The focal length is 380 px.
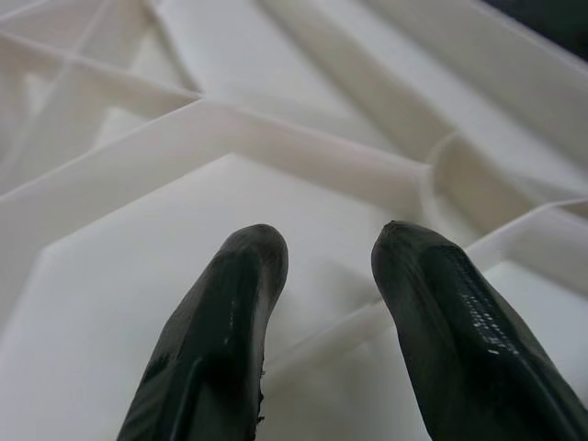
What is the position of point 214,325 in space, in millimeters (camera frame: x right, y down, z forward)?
(-13, 17, 61)

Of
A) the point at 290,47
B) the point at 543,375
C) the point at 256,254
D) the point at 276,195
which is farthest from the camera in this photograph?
the point at 290,47

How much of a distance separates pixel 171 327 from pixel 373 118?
0.123 metres

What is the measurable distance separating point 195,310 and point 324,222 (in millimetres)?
76

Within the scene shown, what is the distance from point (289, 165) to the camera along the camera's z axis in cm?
14.6

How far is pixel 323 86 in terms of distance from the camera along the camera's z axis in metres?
0.168

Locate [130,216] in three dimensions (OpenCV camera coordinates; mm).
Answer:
(-65, -2, 146)

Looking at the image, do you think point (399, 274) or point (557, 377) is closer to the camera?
point (557, 377)

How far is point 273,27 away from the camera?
0.190 m

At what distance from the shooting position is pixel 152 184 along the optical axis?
0.150 m

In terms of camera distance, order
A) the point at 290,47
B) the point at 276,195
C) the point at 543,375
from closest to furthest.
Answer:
the point at 543,375
the point at 276,195
the point at 290,47

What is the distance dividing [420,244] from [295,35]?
148mm

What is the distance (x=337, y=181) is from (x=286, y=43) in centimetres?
8.7

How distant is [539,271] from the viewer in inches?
4.69

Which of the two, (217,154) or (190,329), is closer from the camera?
(190,329)

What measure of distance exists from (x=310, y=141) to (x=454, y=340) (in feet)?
0.311

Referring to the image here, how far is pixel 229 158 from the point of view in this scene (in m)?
0.155

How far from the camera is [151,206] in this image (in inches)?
5.83

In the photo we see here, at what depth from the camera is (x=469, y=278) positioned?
6.5cm

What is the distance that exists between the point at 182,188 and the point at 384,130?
85 millimetres

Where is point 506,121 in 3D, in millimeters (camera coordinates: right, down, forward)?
(78, -38, 141)

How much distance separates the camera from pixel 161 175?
0.490ft
